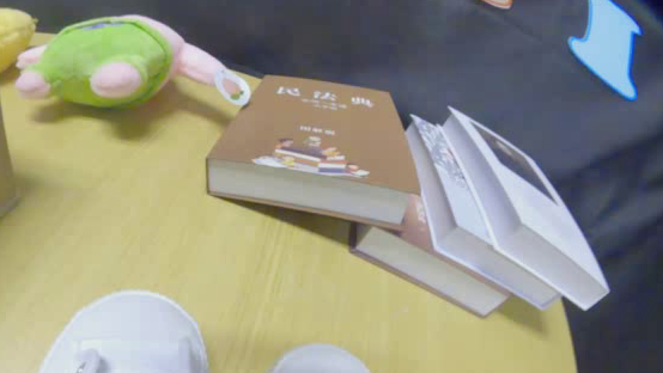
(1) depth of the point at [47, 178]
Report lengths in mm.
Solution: Roughly 258 mm from the viewpoint.
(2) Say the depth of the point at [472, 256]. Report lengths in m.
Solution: About 0.333 m from the camera.
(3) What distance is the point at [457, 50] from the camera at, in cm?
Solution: I'd say 64.7 cm.
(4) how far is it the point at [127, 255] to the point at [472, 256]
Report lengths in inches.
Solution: I get 11.1 in.
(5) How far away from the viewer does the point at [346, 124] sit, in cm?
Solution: About 40.1 cm from the camera.
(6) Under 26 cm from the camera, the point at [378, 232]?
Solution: Nope.
